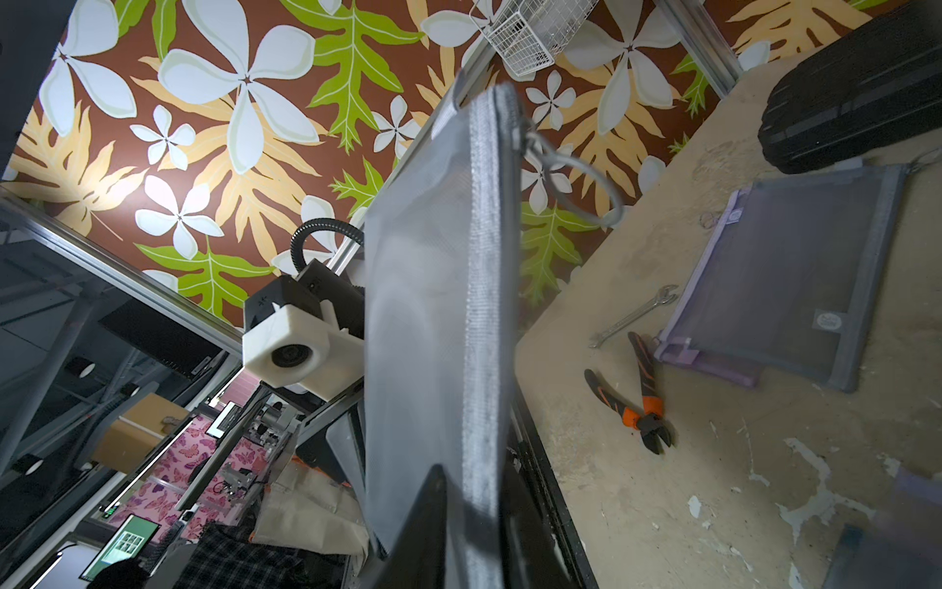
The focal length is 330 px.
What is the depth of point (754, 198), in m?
0.416
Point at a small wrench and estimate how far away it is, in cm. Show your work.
Location: (662, 299)
Endpoints: (590, 341), (670, 292)
Size in pixels = sqrt((670 - 590)^2 + (341 - 292)^2) = 94 px
Physical size: about 13.8 cm
Distance from the camera = focal length * physical size / size in pixels = 330 * 13.8 / 94 = 48.4 cm
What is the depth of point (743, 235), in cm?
41.8
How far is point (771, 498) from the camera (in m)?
0.270
